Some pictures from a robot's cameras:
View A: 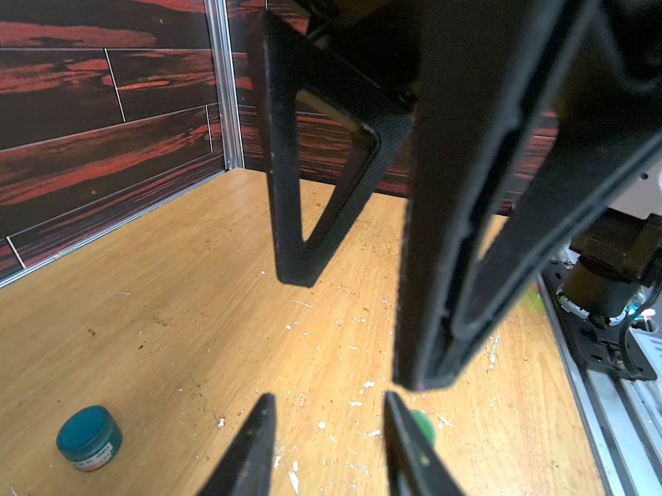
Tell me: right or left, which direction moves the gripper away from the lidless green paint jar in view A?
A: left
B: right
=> B
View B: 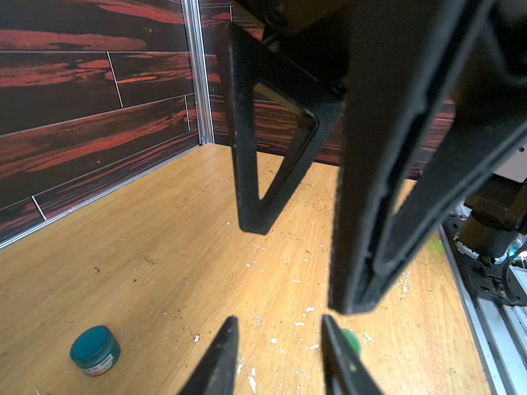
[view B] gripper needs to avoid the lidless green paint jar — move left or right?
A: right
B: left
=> A
